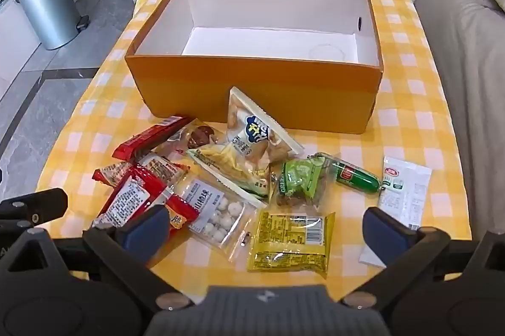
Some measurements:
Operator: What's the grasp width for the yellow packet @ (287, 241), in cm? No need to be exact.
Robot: 8
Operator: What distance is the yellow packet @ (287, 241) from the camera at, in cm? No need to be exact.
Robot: 31
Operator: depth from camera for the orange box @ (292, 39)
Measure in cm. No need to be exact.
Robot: 52
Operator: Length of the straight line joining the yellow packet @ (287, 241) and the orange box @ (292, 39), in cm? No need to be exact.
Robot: 34
